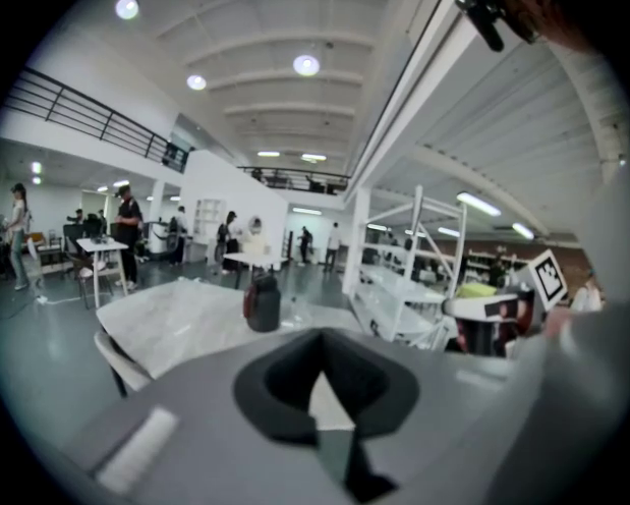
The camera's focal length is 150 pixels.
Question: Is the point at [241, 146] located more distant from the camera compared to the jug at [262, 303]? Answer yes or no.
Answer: Yes.

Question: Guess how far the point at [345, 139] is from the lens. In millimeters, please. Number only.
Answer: 6171

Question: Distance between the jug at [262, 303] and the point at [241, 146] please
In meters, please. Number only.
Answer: 9.142

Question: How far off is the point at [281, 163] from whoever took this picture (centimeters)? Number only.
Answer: 804.6

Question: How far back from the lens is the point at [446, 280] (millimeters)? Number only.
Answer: 5534

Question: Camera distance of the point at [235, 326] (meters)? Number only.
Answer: 0.546

